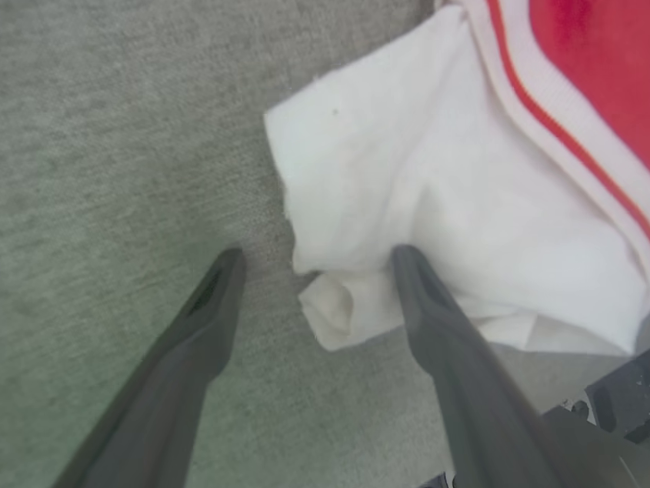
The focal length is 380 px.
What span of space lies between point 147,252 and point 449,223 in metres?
0.075

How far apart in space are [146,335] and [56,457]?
40 mm

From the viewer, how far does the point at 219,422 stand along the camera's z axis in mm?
107

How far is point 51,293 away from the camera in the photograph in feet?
0.297

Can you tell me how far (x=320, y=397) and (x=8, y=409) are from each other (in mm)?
79

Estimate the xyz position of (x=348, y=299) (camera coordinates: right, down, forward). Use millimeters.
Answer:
(6, 15, 101)

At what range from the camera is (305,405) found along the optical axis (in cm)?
11.2

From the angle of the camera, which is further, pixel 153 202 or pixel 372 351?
pixel 372 351

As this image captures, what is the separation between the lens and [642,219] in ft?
0.308

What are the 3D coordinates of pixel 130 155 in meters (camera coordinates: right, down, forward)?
(-0.045, -0.021, 0.088)

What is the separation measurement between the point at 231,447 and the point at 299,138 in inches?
3.46

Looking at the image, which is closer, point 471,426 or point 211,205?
point 471,426

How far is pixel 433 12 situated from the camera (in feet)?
0.314

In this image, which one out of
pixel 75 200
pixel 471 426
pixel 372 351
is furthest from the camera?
pixel 372 351

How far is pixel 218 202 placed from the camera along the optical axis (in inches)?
3.71

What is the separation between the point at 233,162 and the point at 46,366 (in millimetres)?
68

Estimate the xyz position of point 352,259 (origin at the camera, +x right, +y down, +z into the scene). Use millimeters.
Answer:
(7, 4, 97)

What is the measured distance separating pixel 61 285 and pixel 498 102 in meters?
0.117

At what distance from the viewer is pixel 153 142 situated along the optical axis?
8.9cm

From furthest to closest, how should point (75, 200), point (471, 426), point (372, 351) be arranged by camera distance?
point (372, 351), point (75, 200), point (471, 426)

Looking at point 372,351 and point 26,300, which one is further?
point 372,351

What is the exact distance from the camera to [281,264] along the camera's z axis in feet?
0.331

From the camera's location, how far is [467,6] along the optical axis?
8.9cm
